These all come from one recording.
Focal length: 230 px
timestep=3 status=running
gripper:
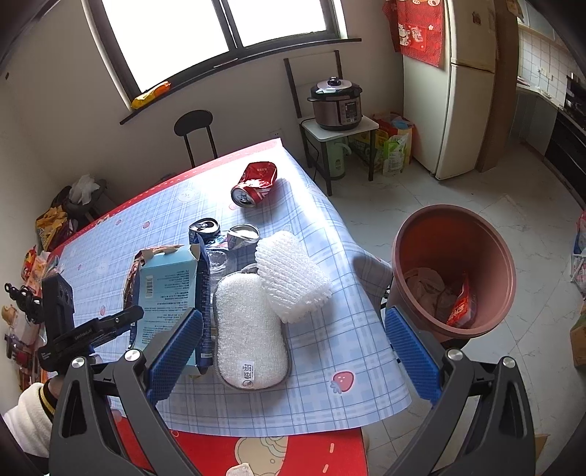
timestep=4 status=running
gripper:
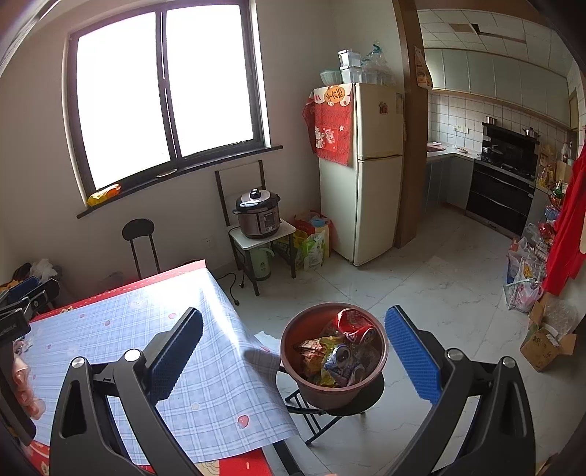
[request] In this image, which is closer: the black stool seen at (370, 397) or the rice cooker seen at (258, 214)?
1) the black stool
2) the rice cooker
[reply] 1
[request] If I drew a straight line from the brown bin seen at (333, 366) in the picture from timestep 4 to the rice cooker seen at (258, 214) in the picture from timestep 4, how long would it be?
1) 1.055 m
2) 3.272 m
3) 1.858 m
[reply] 1
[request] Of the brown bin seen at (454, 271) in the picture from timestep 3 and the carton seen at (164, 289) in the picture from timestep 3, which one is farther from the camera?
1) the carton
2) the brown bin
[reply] 2
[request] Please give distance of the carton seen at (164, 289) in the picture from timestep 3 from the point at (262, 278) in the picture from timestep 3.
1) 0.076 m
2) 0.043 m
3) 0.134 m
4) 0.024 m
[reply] 3
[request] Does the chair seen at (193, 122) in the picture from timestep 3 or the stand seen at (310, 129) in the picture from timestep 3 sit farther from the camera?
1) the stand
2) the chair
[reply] 1
